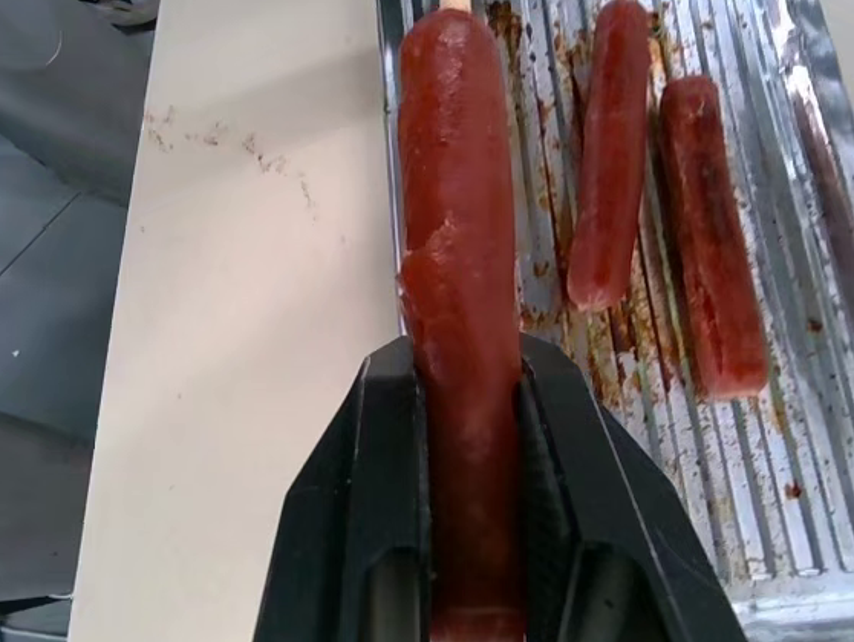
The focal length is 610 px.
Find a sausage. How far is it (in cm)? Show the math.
Pixel: (456, 319)
Endpoints: (414, 341), (519, 336)
Apparent size = sqrt((519 - 414)**2 + (341 - 336)**2) = 105 px
Physical size ~ 1.4 cm
Depth = focal length * physical size / apparent size = 610 * 1.4 / 105 = 8.1 cm
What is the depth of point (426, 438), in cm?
6.9
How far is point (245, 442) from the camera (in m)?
0.16
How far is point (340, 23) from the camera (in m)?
0.19
